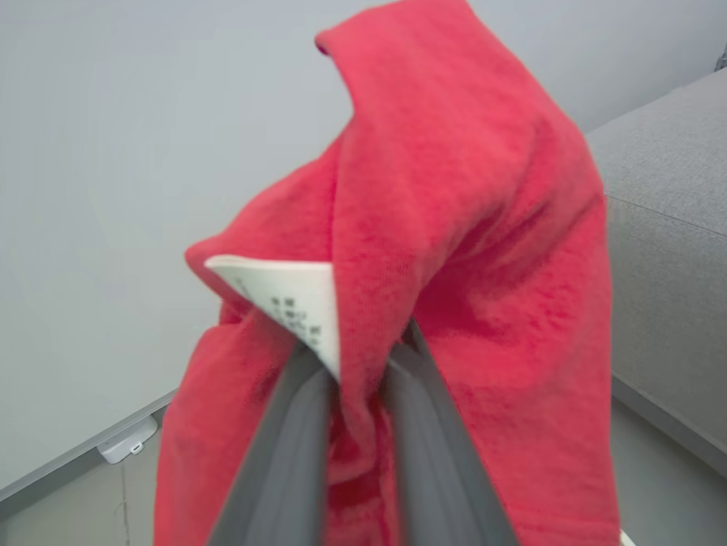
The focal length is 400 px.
The distance from the camera to pixel (x=357, y=153) comes out to 0.08 meters.
Of pixel (x=646, y=502) and pixel (x=54, y=457), the camera is farther from pixel (x=54, y=457).
The image puts pixel (x=647, y=72) at a depth of 0.98 meters.
In this photo, of pixel (x=569, y=41) and pixel (x=669, y=275), the one closer to the camera is pixel (x=669, y=275).
Between pixel (x=54, y=457) and pixel (x=161, y=268), the distance is 0.35 meters.
Pixel (x=161, y=268) lies at roughly 0.57 meters from the camera.
